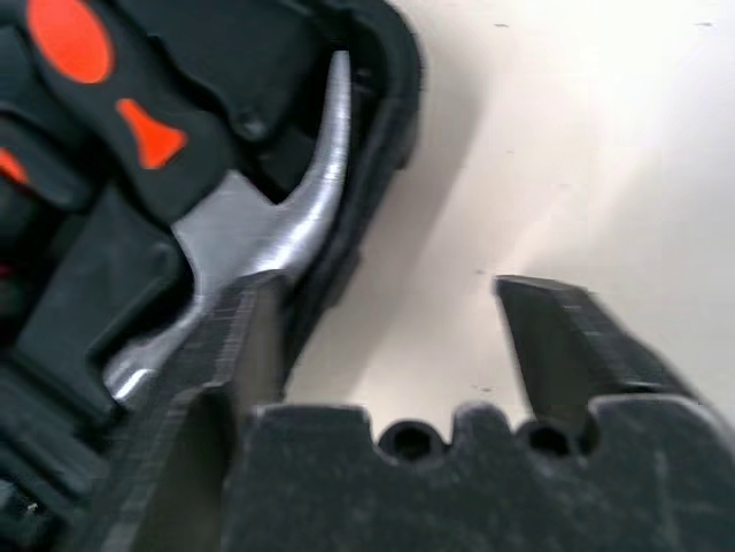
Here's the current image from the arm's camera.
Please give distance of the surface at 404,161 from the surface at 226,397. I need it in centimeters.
7.7 cm
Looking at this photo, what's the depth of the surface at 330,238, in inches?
4.3 in
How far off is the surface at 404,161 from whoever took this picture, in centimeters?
11.8 cm
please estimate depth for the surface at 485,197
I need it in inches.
4.7 in
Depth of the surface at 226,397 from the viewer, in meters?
0.064 m
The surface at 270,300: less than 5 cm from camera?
no
